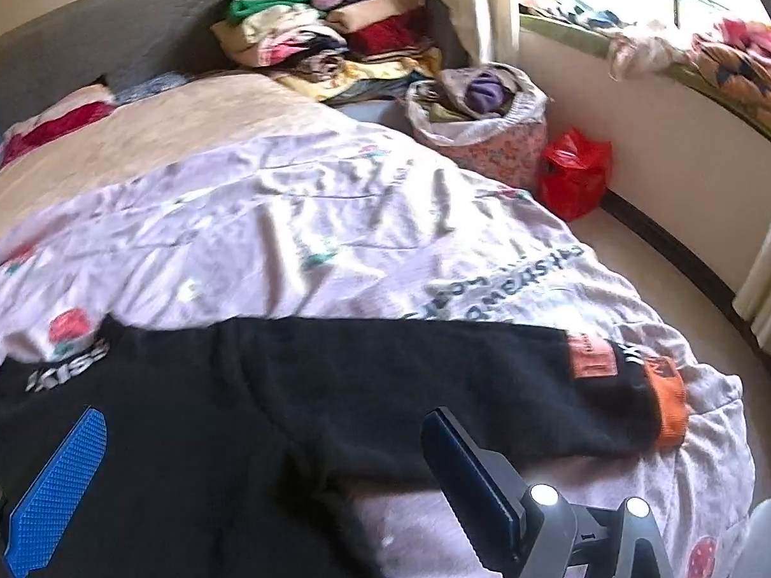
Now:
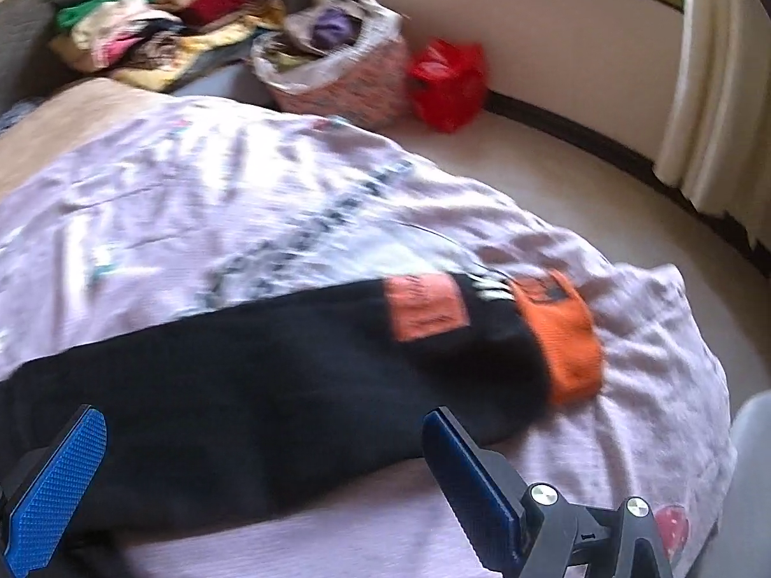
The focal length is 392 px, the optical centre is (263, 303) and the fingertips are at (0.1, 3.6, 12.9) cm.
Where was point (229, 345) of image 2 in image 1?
[456, 349]
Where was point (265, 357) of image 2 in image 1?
[483, 364]
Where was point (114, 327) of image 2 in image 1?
[341, 310]
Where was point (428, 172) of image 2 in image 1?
[592, 260]
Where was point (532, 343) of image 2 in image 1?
[653, 398]
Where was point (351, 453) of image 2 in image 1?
[545, 443]
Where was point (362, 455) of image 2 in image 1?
[552, 446]
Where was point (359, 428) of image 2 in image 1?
[549, 429]
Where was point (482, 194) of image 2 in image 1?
[625, 288]
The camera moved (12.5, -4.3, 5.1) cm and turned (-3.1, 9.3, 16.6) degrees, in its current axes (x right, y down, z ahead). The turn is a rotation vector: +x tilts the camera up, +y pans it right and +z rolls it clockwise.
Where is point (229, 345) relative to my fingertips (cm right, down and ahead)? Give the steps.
Match in image 1: (456, 349)
Lens distortion: too large to triangulate
Depth ~ 24.1 cm
Right of the camera = (x - centre x) * depth / focal length = (229 - 263) * 24.1 / 392 = -2.1 cm
Down from the camera = (y - centre y) * depth / focal length = (345 - 303) * 24.1 / 392 = 2.6 cm
Offset = (right, down, depth) - fingertips = (-2.1, 2.6, 24.1) - (0.1, 3.6, 12.9) = (-2.2, -1.0, 11.2) cm
Between the fingers? no
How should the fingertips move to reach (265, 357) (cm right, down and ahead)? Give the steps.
Match in image 1: (483, 364)
Lens distortion: too large to triangulate
Depth ~ 22.7 cm
Right of the camera = (x - centre x) * depth / focal length = (265 - 263) * 22.7 / 392 = 0.1 cm
Down from the camera = (y - centre y) * depth / focal length = (357 - 303) * 22.7 / 392 = 3.1 cm
Offset = (right, down, depth) - fingertips = (0.1, 3.1, 22.7) - (0.1, 3.6, 12.9) = (0.0, -0.5, 9.8) cm
Between the fingers? no
